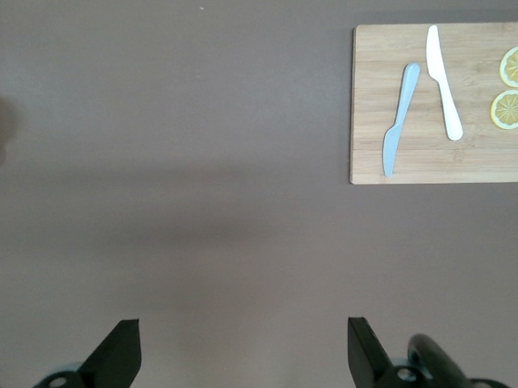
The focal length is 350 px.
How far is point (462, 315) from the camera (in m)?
0.620
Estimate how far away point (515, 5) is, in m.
0.521
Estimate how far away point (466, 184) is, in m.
0.574
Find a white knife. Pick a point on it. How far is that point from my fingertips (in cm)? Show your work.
Where the fingertips would meet: at (243, 323), depth: about 16.4 cm
White knife: at (435, 66), depth: about 52.6 cm
Forward = object depth - fingertip depth = 52.6 - 16.4 = 36.2 cm
Right of the fingertips: about 26.4 cm
Down from the fingertips: about -25.4 cm
Distance = sqrt(forward^2 + right^2 + down^2) = sqrt(36.2^2 + 26.4^2 + (-25.4)^2) = 51.5 cm
